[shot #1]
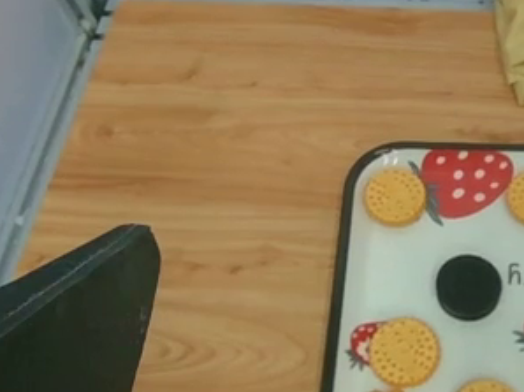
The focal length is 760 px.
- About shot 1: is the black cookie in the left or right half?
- Right
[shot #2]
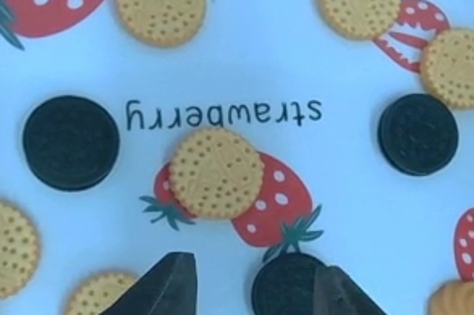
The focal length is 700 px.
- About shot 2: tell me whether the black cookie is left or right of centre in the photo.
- Left
